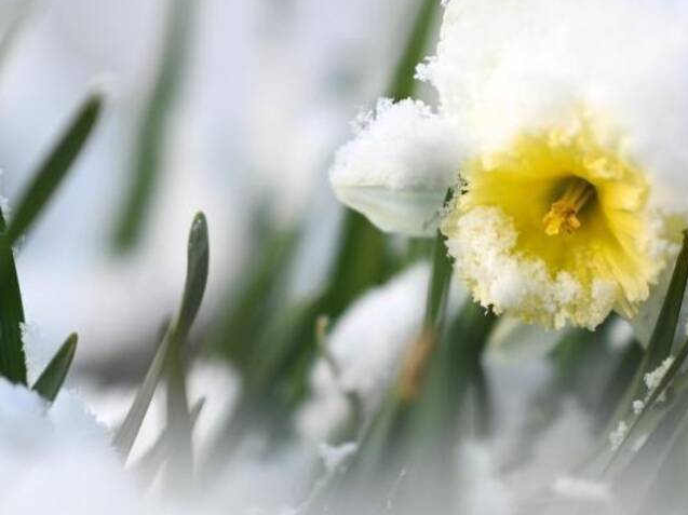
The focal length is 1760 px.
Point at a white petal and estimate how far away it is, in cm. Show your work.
Position in the image: (399, 166)
Opposite edges: (371, 220), (430, 111)
Size in pixels = √((430 - 371)² + (220 - 111)²) = 124 px
Real size ≈ 2.3 cm
Distance from the camera = focal length · real size / size in pixels = 1760 · 2.3 / 124 = 32.6 cm
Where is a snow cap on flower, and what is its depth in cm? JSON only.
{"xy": [619, 126], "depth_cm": 29.6}
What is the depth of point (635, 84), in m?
0.294
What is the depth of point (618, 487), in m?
0.331
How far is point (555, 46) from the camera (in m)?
0.303
